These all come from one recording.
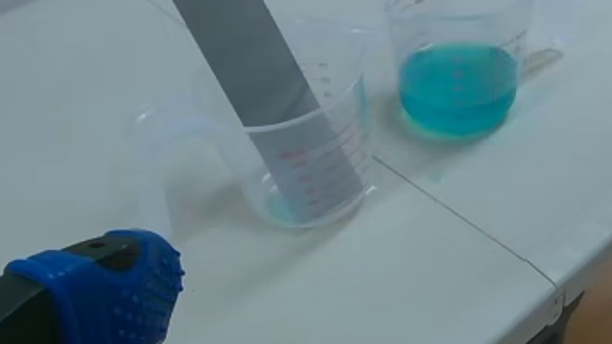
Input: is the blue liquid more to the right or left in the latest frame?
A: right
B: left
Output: A
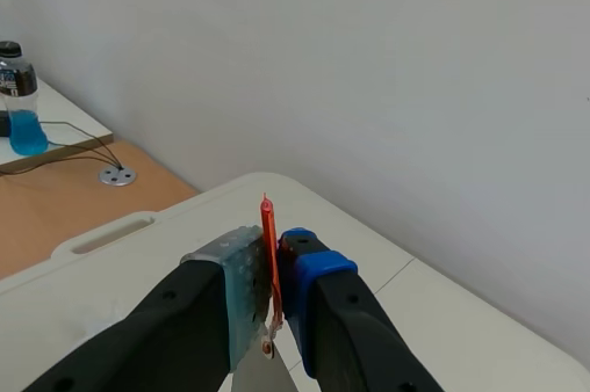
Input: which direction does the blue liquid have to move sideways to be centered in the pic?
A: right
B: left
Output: A
